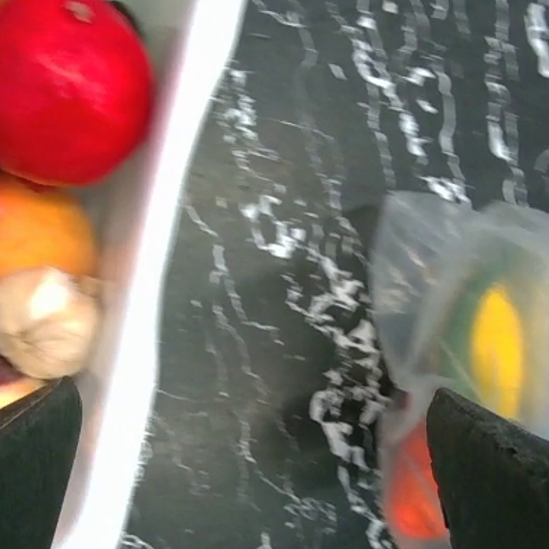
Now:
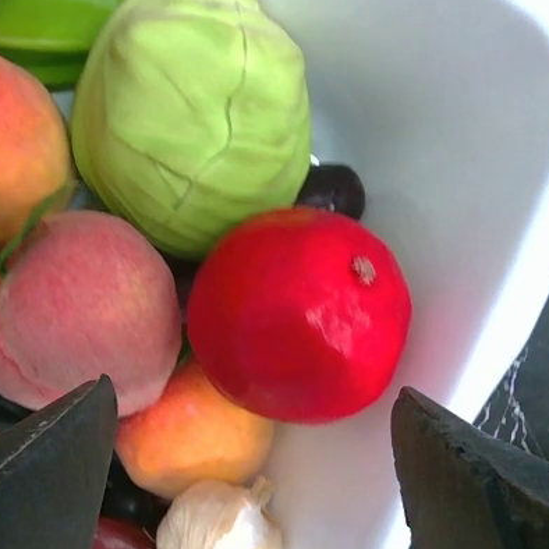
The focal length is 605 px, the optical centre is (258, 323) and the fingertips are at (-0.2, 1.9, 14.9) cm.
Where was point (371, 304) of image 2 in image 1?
[91, 37]
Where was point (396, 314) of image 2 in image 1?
[119, 48]
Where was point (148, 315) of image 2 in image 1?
out of view
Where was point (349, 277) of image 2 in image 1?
[64, 16]
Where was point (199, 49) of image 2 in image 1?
out of view
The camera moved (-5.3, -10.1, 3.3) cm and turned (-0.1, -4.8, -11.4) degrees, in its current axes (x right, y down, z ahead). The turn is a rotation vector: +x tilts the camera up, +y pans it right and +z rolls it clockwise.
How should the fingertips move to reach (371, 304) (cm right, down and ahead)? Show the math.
Same point in image 1: (91, 37)
Lens distortion: small
With the camera's turn undone = (91, 37) rotated by (0.1, 4.8, 11.4) degrees = (203, 18)
Disparity in y = 18 - 304 = -286 px
Pixels from centre = 18 - 323 = -305 px
Depth = (focal length * move down - pixels from centre * move ahead) / disparity = (605 * (-10.1) - (-305) * 3.3) / (-286) = (-6110.5 - (-1006.5)) / (-286) = -5104 / (-286) = 17.8 cm
Right of the camera = (x - centre x) * depth / focal length = (371 - 258) * 17.8 / 605 = 3.3 cm
Down from the camera = (y - centre y) * depth / focal length = (304 - 323) * 17.8 / 605 = -0.6 cm
Offset = (right, down, depth) - fingertips = (3.3, -0.6, 17.8) - (-0.2, 1.9, 14.9) = (3.5, -2.5, 2.9) cm
Between the fingers? no
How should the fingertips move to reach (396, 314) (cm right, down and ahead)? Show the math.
Same point in image 1: (119, 48)
Lens distortion: small
With the camera's turn undone = (119, 48) rotated by (0.1, 4.8, 11.4) degrees = (227, 33)
Disparity in y = 33 - 314 = -281 px
Pixels from centre = 33 - 323 = -290 px
Depth = (focal length * move down - pixels from centre * move ahead) / disparity = (605 * (-10.1) - (-290) * 3.3) / (-281) = (-6110.5 - (-957)) / (-281) = -5153.5 / (-281) = 18.3 cm
Right of the camera = (x - centre x) * depth / focal length = (396 - 258) * 18.3 / 605 = 4.2 cm
Down from the camera = (y - centre y) * depth / focal length = (314 - 323) * 18.3 / 605 = -0.3 cm
Offset = (right, down, depth) - fingertips = (4.2, -0.3, 18.3) - (-0.2, 1.9, 14.9) = (4.4, -2.2, 3.4) cm
Between the fingers? no
